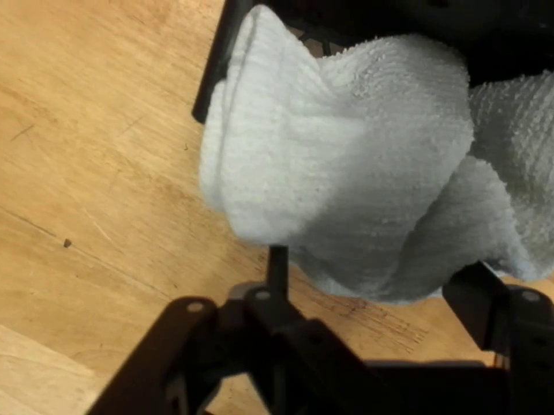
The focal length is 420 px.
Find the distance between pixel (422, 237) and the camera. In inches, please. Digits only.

5

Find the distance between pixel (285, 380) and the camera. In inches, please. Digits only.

4

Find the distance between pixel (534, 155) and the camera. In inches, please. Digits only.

6

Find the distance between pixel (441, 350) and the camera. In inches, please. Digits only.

12

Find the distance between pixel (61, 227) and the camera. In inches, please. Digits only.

11

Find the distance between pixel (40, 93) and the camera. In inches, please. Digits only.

11

